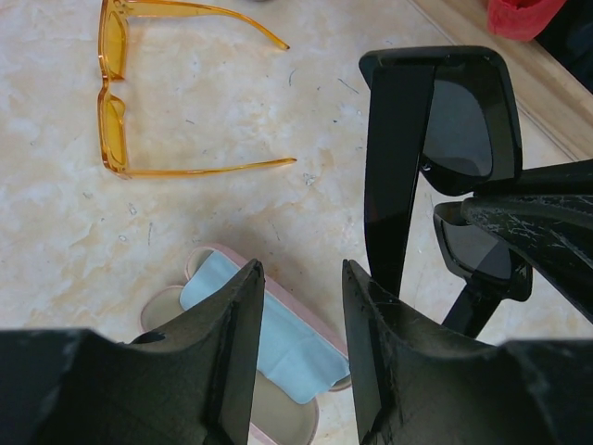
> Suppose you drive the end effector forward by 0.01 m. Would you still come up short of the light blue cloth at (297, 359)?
yes
